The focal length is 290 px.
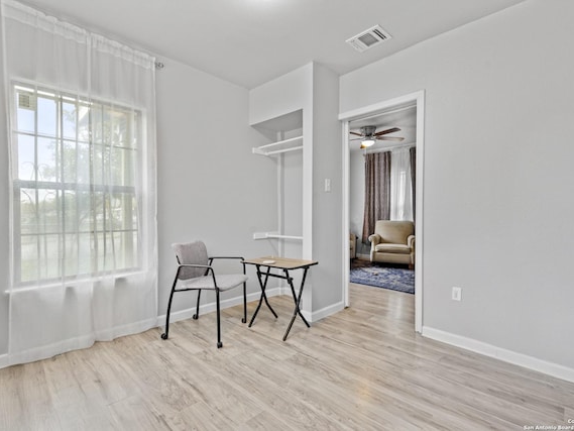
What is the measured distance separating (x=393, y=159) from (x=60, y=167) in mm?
6066

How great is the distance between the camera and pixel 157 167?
287 cm

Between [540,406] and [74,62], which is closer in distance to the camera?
[540,406]

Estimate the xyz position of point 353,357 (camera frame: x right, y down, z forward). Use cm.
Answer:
(51, 108, 224)

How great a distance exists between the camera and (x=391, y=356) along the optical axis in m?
2.25

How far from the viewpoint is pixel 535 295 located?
2083mm

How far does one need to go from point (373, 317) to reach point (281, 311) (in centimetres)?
99

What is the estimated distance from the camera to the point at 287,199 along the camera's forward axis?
13.1 feet

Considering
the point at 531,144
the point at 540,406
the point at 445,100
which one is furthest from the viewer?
the point at 445,100

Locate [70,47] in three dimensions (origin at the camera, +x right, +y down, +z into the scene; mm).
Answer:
(-1705, -1316, 2313)

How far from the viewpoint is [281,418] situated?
158 centimetres

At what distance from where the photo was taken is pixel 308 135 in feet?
9.91

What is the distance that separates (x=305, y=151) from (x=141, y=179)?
1.60 meters

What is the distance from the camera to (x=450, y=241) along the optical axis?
249cm

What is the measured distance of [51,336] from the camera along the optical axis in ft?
7.30

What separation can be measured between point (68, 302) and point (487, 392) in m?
3.03

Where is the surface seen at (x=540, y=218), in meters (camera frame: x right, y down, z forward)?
(1.78, 0.02, 2.06)

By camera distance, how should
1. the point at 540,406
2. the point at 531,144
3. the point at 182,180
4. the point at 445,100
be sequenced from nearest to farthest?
the point at 540,406 < the point at 531,144 < the point at 445,100 < the point at 182,180

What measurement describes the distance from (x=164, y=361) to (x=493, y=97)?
3.19 meters

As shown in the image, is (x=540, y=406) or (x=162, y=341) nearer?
(x=540, y=406)

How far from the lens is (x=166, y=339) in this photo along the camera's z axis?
100 inches

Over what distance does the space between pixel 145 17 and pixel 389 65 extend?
219cm
